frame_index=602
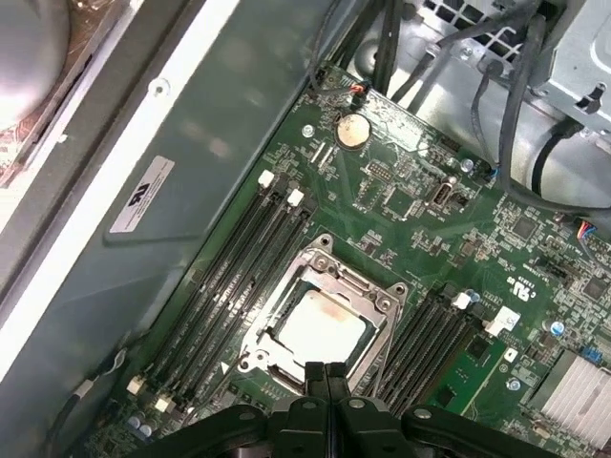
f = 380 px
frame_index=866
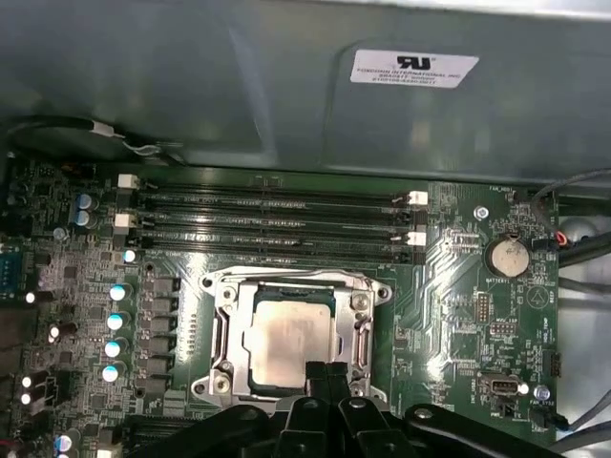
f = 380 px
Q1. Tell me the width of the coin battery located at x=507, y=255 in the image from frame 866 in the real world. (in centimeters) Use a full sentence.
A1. In reality, the coin battery located at x=507, y=255 in the image from frame 866 is 2.3 centimetres wide.

